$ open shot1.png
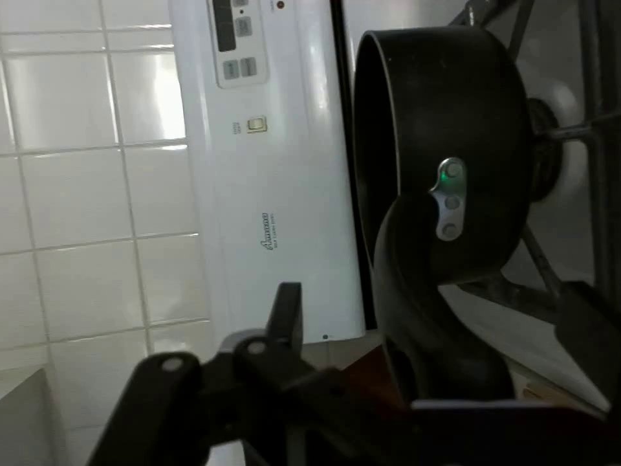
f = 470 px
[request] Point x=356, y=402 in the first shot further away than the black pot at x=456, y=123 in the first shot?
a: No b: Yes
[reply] a: No
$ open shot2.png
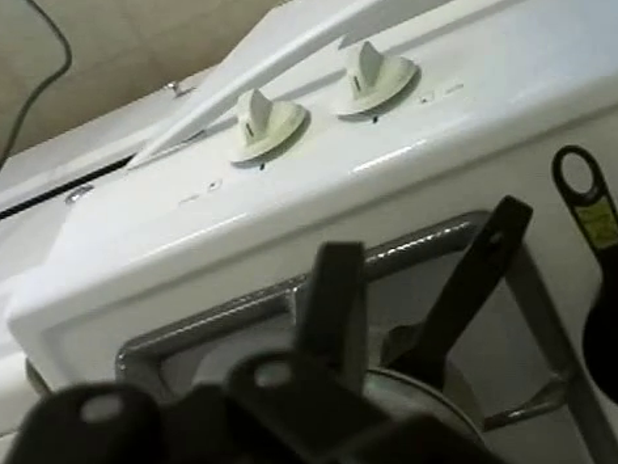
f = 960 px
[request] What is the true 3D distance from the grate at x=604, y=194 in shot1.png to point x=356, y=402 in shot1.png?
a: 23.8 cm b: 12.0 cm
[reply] a: 23.8 cm
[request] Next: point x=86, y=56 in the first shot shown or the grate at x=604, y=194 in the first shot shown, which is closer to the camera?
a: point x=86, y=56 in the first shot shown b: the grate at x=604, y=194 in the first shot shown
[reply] b: the grate at x=604, y=194 in the first shot shown
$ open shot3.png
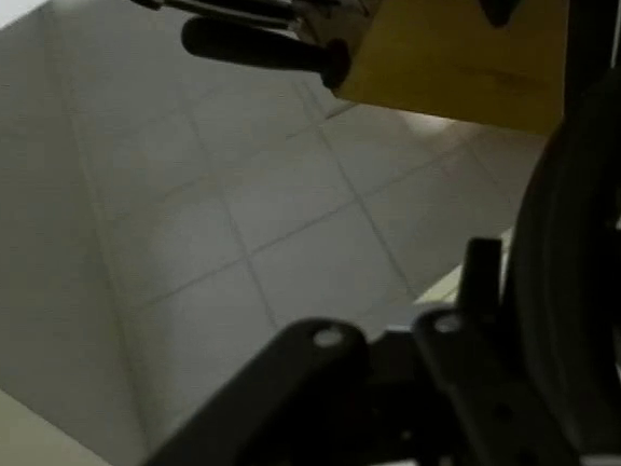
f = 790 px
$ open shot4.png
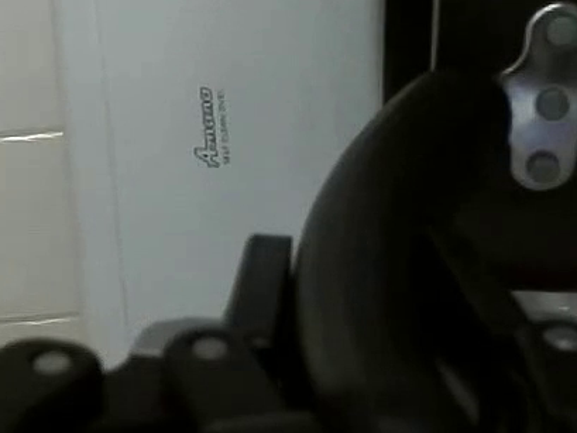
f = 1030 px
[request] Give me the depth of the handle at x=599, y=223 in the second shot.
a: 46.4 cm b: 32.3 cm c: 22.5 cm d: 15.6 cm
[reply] a: 46.4 cm
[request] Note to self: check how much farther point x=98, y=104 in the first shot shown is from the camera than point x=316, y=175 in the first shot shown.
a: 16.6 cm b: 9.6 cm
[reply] b: 9.6 cm
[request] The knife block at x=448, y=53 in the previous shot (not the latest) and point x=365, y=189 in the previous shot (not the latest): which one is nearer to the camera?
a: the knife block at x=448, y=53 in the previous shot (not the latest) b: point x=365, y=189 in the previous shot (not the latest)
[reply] a: the knife block at x=448, y=53 in the previous shot (not the latest)
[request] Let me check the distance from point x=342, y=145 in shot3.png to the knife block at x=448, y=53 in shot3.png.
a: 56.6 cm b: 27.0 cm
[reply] b: 27.0 cm
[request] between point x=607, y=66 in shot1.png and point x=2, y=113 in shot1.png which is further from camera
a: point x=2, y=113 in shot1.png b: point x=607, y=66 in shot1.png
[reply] a: point x=2, y=113 in shot1.png
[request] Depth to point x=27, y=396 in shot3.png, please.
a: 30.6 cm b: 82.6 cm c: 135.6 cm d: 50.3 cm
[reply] d: 50.3 cm
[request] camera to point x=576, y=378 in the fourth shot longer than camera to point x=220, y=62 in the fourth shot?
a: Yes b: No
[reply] b: No
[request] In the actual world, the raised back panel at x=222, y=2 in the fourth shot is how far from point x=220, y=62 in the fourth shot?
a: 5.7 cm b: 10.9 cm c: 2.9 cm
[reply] c: 2.9 cm
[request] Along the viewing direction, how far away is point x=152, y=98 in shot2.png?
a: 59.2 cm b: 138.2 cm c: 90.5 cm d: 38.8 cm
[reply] b: 138.2 cm
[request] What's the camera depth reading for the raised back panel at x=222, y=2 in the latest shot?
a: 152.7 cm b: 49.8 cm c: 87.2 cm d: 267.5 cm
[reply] b: 49.8 cm
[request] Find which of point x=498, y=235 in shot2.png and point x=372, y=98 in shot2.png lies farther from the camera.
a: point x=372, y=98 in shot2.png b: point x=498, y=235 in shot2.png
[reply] a: point x=372, y=98 in shot2.png
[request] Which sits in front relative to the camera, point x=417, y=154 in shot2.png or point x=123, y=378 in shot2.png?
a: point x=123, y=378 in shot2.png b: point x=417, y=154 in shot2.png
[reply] b: point x=417, y=154 in shot2.png
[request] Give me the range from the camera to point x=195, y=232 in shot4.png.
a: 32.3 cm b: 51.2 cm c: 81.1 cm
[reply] b: 51.2 cm
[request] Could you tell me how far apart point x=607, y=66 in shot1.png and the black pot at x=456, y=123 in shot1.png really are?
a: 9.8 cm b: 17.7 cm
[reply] a: 9.8 cm
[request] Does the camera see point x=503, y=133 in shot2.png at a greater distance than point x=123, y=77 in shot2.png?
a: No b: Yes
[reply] a: No
